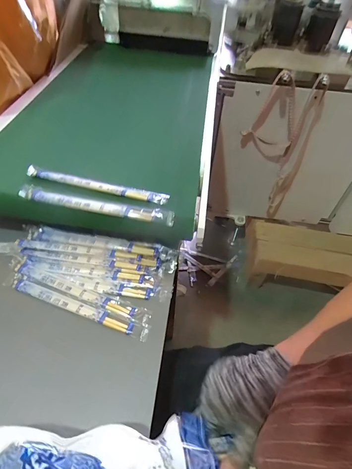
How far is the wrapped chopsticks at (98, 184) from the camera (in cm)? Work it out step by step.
Endpoints: (27, 170), (168, 200)
Real size ≈ 22.3 cm
Apparent size = √((168 − 27)² + (200 − 170)²) = 144 px
Focal length ≈ 290 px
Distance = focal length × real size ÷ apparent size = 290 × 22.3 ÷ 144 = 44.9 cm
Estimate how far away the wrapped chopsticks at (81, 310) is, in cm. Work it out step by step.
Endpoints: (13, 280), (148, 334)
Real size ≈ 20.9 cm
Apparent size = √((148 − 13)² + (334 − 280)²) = 145 px
Distance = focal length × real size ÷ apparent size = 290 × 20.9 ÷ 145 = 41.8 cm
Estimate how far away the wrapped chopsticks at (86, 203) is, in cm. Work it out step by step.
Endpoints: (18, 191), (174, 220)
Real size ≈ 23.2 cm
Apparent size = √((174 − 18)² + (220 − 191)²) = 159 px
Distance = focal length × real size ÷ apparent size = 290 × 23.2 ÷ 159 = 42.3 cm
